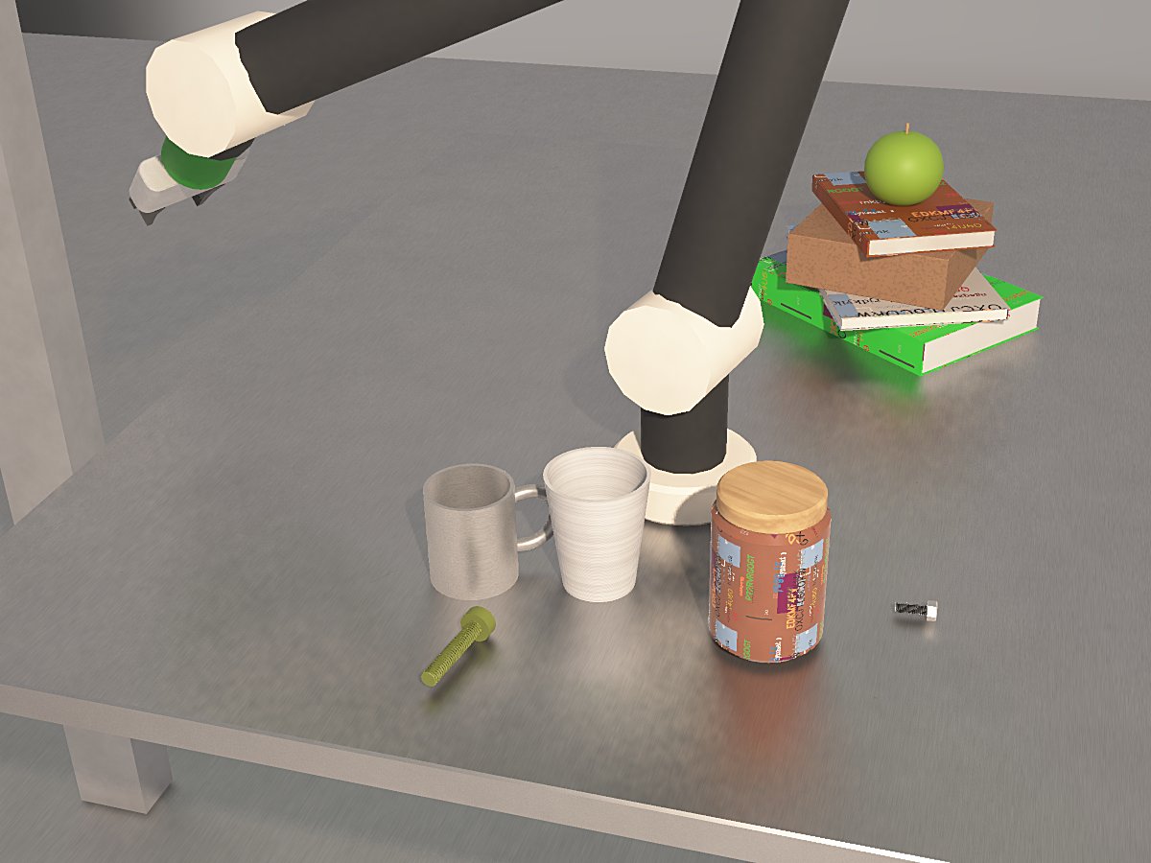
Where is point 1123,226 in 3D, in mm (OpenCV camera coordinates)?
(622, -232, 1695)

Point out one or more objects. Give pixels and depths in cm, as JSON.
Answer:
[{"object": "bolt", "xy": [470, 632], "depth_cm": 103.1}]

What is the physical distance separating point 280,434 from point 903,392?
1.837 feet

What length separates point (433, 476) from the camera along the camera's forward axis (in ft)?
3.595

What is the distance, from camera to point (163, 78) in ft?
3.676

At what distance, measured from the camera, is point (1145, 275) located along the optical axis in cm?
157.4

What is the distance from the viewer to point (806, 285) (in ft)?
4.763

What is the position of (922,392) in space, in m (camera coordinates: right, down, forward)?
(0.315, -0.035, 1.356)

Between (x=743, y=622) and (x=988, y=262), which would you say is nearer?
(x=743, y=622)

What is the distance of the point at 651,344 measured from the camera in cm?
111.0

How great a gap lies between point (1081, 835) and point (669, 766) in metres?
0.246

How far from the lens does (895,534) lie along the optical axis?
1153 millimetres

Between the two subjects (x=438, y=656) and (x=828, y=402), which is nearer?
(x=438, y=656)

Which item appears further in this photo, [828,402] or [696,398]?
[828,402]

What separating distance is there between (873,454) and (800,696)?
0.331m

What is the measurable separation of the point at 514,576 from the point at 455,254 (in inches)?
25.43

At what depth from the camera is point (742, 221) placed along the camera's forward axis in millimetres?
1052

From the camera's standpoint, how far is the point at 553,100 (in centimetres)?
523.1
